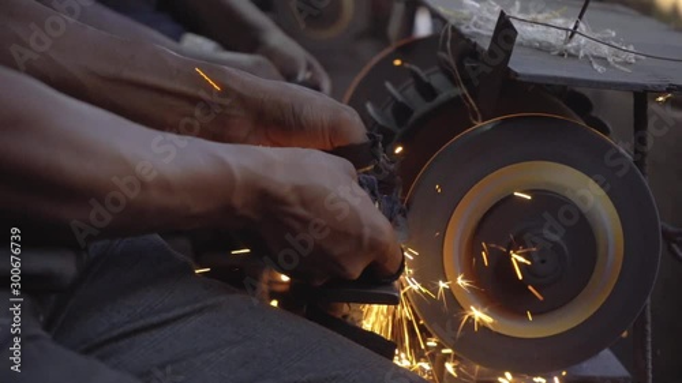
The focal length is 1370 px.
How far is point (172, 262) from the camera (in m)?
0.86
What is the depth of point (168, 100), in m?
0.97
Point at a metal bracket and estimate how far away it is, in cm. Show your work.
Position in the image: (495, 64)
Opposite edges: (483, 119), (506, 15)
Apparent size = √((506 − 483)² + (119 − 15)²) = 107 px
Real size ≈ 7.8 cm
Depth = focal length × real size ÷ apparent size = 1370 × 7.8 ÷ 107 = 99.9 cm
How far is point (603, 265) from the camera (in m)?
1.02
